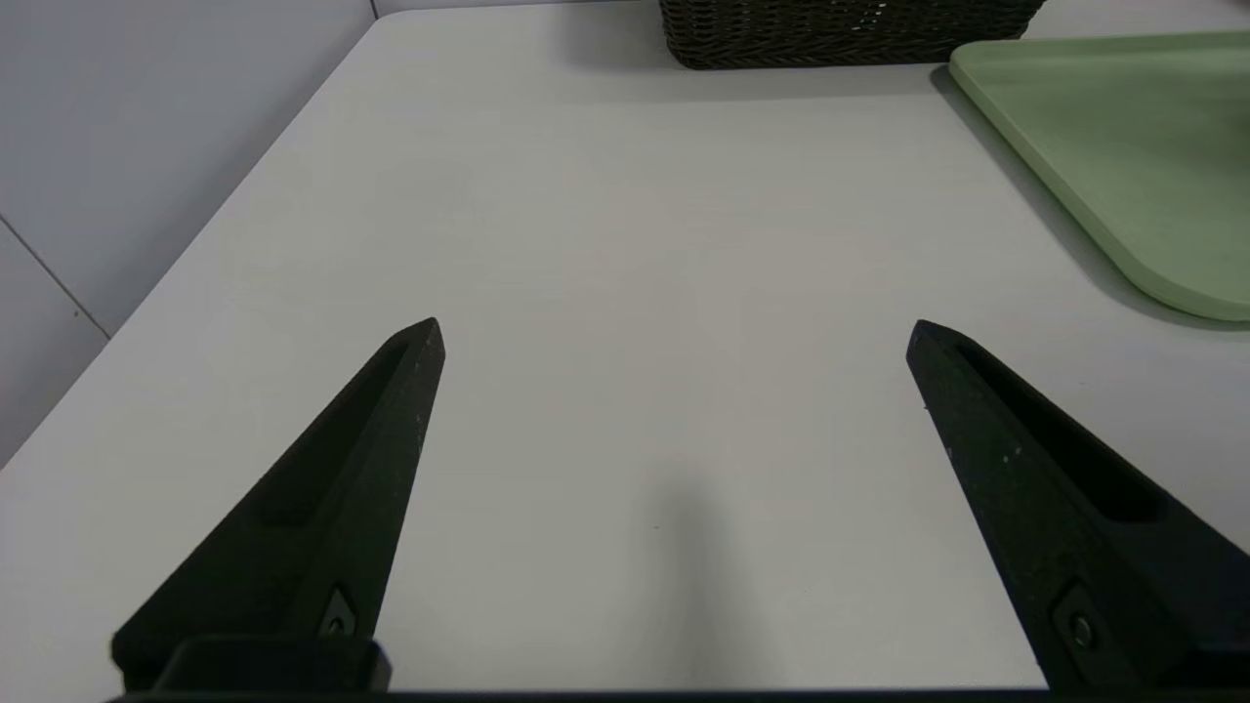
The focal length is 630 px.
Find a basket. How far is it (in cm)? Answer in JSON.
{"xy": [727, 32], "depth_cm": 41.6}
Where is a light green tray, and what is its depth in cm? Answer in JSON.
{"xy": [1117, 110], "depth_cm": 36.3}
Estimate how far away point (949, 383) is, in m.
0.106
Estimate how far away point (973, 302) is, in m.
0.259
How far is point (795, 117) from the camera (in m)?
0.382
